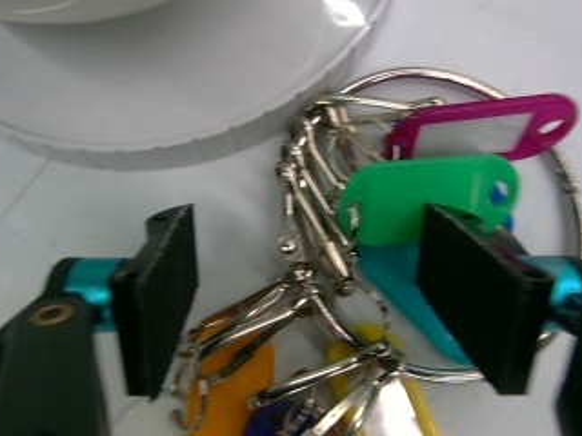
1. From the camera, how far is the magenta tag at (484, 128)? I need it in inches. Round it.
Roughly 4 inches from the viewpoint.
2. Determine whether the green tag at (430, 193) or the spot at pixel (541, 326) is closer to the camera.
The spot at pixel (541, 326) sits closer.
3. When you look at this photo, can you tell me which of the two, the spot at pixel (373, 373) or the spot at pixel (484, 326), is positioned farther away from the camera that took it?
The spot at pixel (373, 373), by depth.
